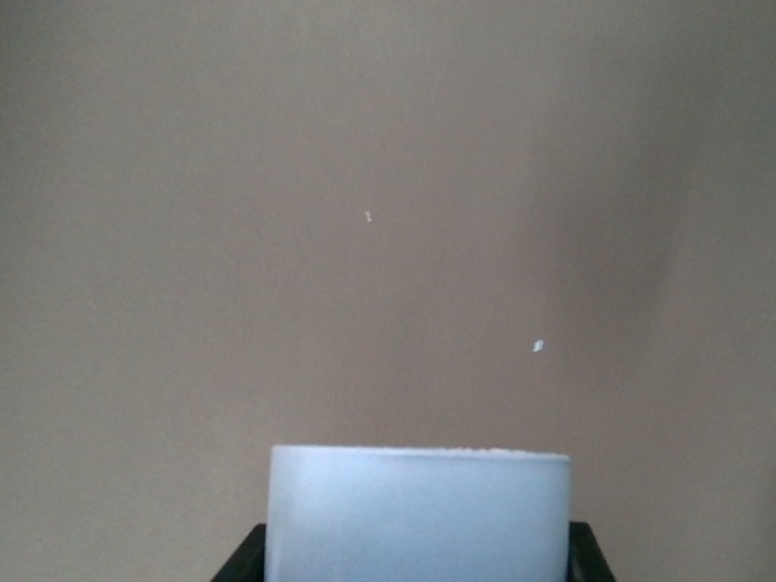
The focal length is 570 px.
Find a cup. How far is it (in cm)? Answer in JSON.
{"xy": [413, 572], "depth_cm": 10.6}
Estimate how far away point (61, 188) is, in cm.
39.8
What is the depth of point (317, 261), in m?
0.410
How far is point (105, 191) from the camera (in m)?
0.399
